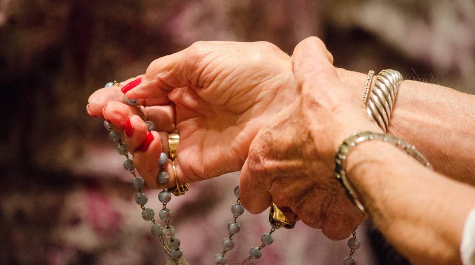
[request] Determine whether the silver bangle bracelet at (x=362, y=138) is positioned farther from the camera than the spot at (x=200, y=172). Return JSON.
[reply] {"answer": false}
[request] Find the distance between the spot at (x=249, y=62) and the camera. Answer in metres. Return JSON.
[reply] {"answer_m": 0.579}
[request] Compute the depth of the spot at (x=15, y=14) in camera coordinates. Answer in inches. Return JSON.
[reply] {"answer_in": 24.1}
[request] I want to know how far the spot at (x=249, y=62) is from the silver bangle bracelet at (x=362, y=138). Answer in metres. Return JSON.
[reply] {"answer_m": 0.168}
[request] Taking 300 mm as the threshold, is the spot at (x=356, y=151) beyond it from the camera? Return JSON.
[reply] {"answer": true}
